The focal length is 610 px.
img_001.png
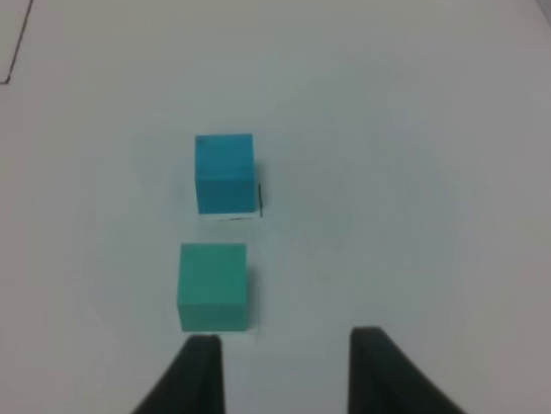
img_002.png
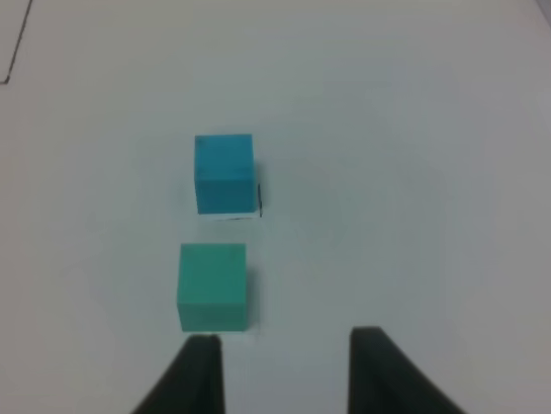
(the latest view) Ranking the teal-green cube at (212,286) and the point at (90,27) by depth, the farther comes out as the point at (90,27).
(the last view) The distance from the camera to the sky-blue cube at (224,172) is 0.409 metres.
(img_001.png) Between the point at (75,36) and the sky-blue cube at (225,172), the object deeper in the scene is the point at (75,36).
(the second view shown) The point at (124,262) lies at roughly 0.412 metres from the camera.
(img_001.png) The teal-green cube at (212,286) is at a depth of 0.360 metres.
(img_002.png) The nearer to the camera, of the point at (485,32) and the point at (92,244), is the point at (92,244).
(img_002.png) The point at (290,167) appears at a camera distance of 0.470 metres.
